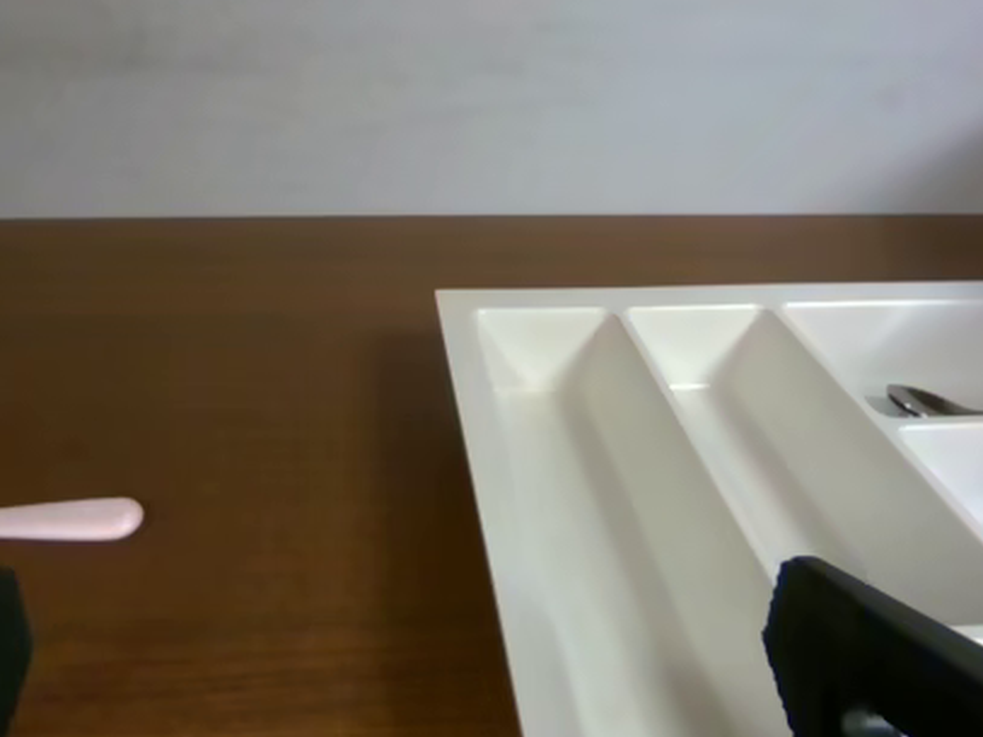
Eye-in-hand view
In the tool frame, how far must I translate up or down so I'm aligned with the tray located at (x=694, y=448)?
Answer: 0.111 m down
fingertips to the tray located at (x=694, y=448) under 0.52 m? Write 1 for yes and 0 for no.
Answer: 1
